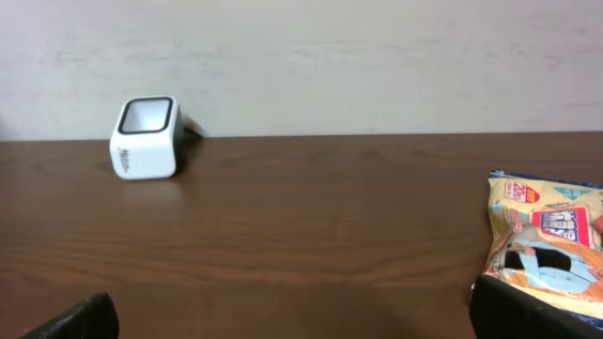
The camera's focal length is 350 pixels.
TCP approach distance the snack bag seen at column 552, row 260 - 15.2 centimeters
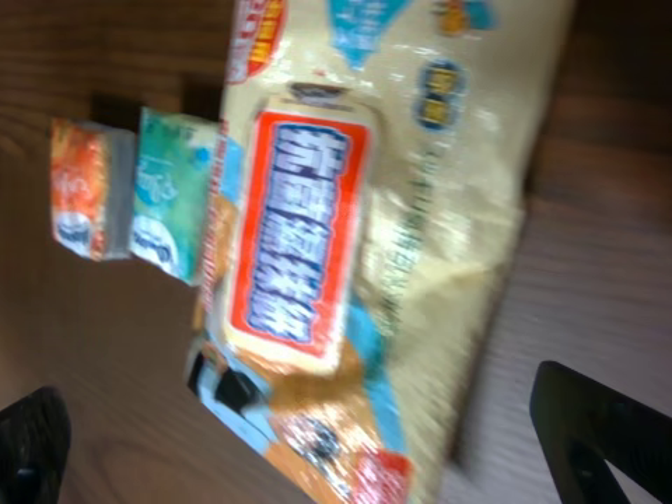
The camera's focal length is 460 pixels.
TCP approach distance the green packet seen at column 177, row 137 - 12.9 centimeters
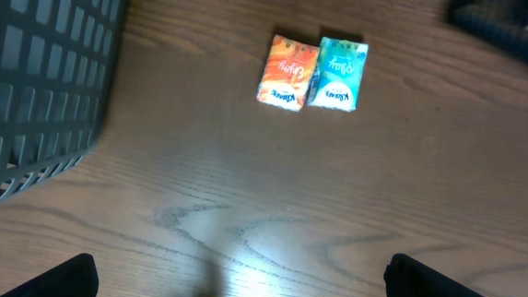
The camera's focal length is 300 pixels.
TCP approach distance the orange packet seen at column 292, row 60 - 28.1 centimeters
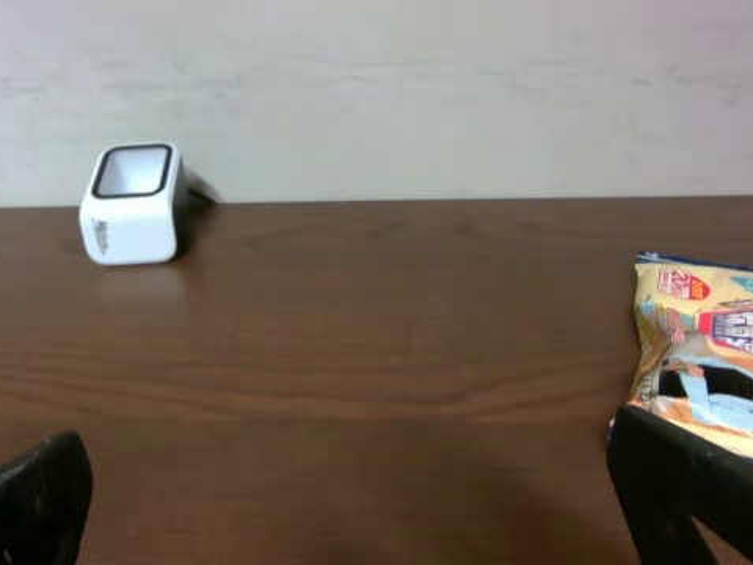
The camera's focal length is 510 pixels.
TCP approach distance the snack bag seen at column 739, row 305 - 24.0 centimeters
